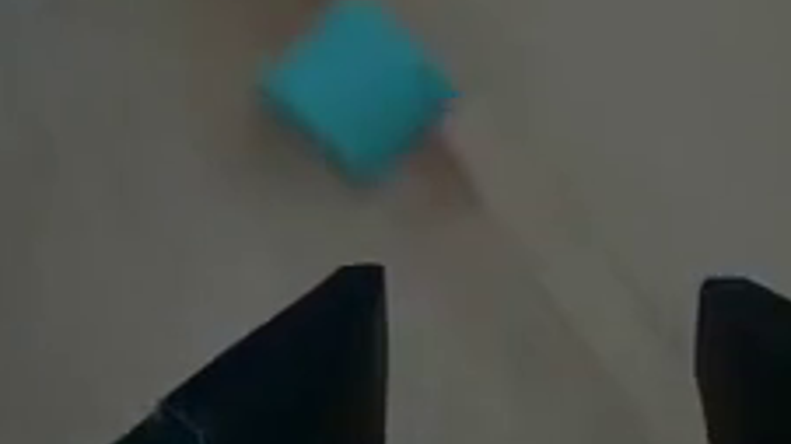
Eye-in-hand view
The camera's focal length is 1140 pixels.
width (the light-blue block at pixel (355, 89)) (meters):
0.034
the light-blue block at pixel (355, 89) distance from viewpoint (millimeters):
246
